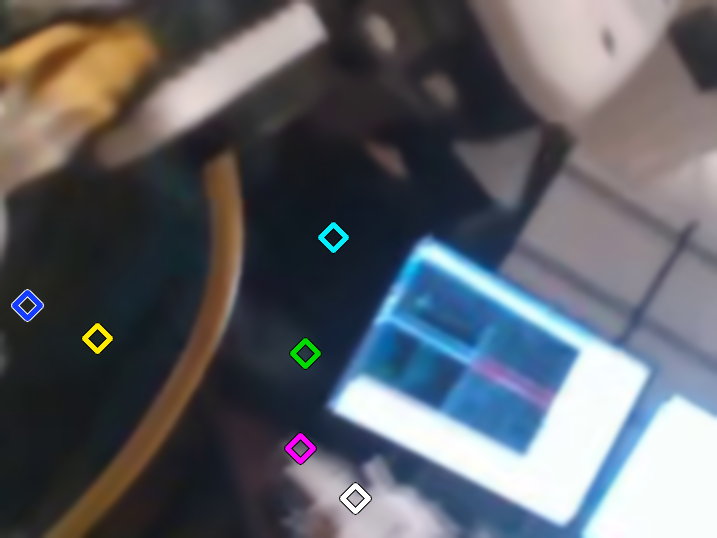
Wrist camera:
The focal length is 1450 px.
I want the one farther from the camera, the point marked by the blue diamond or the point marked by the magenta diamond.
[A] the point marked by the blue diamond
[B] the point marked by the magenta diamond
A
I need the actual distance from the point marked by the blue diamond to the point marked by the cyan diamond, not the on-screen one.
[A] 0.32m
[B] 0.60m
B
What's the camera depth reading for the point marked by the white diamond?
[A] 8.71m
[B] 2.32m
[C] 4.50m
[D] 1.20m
B
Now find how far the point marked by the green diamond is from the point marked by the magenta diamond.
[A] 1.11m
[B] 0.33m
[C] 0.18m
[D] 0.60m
B
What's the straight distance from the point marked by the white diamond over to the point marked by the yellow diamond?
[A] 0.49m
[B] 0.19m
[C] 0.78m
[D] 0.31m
C
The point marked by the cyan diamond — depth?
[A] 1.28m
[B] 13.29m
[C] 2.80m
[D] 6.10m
C
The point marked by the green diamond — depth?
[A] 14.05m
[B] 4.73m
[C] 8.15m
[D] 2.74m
D
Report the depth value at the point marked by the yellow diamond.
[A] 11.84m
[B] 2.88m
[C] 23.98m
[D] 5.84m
B
